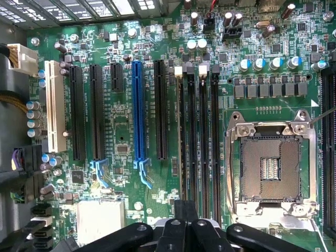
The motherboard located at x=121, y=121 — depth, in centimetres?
20.0 centimetres.
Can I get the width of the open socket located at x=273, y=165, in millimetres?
78 millimetres.
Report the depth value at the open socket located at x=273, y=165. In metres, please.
0.183 metres.
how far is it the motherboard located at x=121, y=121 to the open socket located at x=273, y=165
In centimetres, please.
14.5 centimetres.
